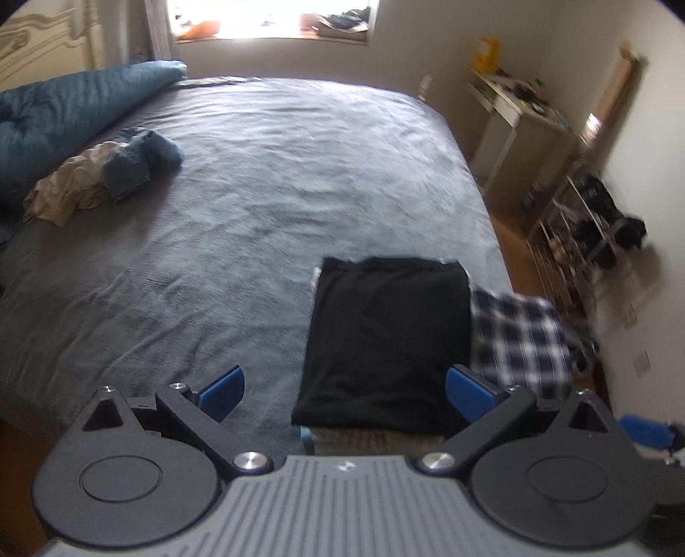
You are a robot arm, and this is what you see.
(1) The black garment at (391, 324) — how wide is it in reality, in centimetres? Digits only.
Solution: 21.9
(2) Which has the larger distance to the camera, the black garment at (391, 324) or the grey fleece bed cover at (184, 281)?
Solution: grey fleece bed cover
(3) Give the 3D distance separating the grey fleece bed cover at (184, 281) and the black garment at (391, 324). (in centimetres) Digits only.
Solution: 43.0
